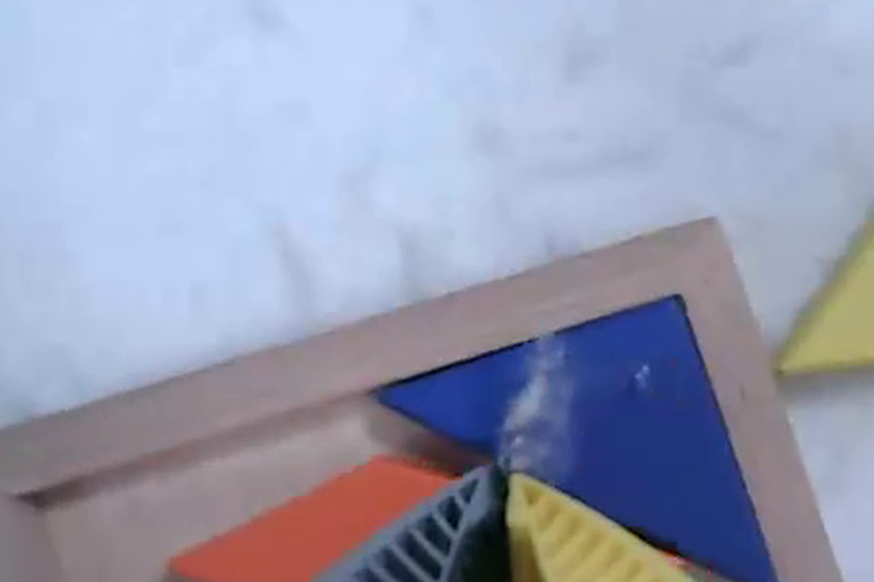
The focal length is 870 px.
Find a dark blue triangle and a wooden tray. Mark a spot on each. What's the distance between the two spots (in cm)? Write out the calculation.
Dark blue triangle: pixel (628, 437), depth ≈ 11.6 cm
Wooden tray: pixel (71, 504), depth ≈ 11.9 cm
Gap across the image ≈ 7.6 cm
Depth gap = 11.9 - 11.6 = 0.3 cm
Total distance = √(gap across the image² + depth gap²) = √(7.6² + 0.3²) = 7.6 cm
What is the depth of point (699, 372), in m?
0.117
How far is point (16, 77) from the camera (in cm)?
12.0
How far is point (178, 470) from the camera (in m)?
0.120
